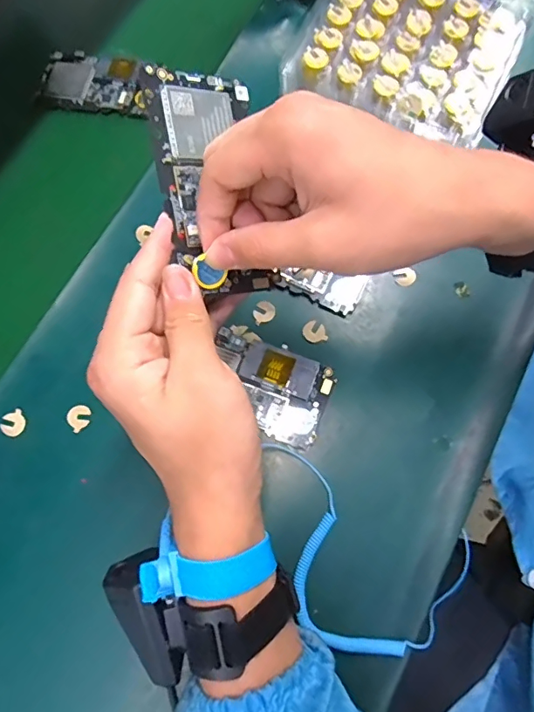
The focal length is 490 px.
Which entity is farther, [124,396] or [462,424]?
[462,424]

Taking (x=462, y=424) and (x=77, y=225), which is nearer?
(x=462, y=424)

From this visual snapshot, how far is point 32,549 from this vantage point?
359 mm

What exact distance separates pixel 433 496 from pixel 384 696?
0.434ft

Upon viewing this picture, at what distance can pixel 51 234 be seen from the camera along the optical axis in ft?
1.619

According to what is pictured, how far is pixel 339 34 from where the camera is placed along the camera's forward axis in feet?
1.333

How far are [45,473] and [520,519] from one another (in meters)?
0.439

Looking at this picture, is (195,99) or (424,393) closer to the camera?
(195,99)

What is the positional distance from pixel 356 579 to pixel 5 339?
0.375m

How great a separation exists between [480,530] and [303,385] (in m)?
0.513

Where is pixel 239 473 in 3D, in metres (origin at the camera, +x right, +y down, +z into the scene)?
(-0.013, 0.057, 0.238)

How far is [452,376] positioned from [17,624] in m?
0.369

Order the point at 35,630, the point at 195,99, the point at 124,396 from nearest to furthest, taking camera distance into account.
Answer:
1. the point at 124,396
2. the point at 195,99
3. the point at 35,630

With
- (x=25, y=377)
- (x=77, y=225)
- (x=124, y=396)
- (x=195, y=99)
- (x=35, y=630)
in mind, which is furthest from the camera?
(x=77, y=225)

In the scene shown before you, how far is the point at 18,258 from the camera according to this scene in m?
0.479

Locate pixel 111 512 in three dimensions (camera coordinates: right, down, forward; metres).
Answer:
(-0.119, 0.120, 0.374)

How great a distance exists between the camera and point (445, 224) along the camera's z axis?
21.3cm

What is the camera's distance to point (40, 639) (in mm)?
344

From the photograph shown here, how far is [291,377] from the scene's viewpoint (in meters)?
0.378

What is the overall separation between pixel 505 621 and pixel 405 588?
0.198 metres

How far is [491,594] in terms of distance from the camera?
19.12 inches

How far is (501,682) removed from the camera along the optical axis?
415 mm

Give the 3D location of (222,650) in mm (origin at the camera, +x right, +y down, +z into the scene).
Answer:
(-21, 143, 238)
